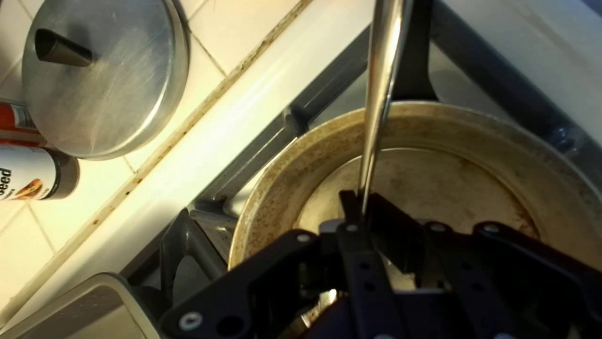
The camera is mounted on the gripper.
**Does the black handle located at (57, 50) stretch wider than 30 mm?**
nope

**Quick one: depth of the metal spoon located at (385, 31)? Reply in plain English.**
Approximately 111 mm.

